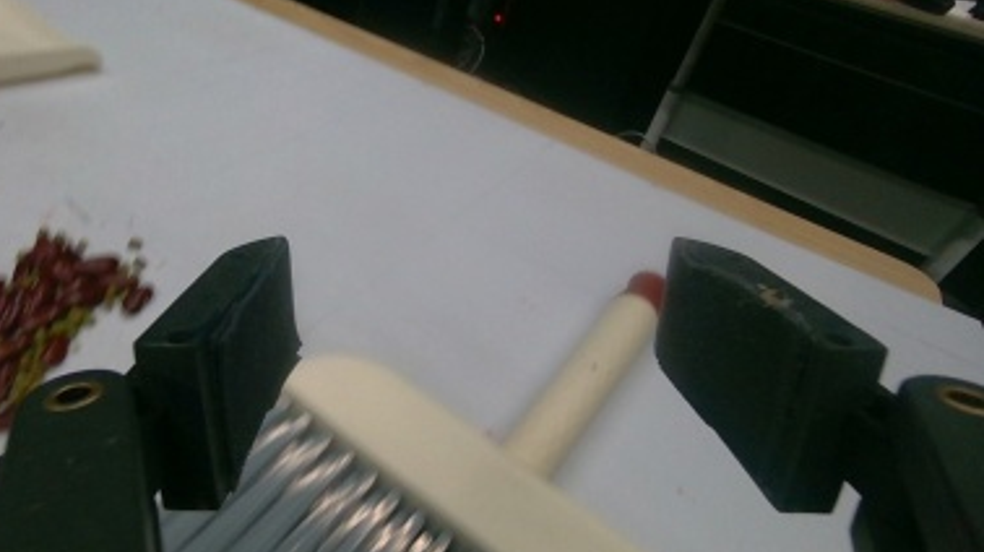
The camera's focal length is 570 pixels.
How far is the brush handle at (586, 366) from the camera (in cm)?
24.1
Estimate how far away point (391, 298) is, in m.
0.263
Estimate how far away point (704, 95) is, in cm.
154.5
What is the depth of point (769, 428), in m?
0.073
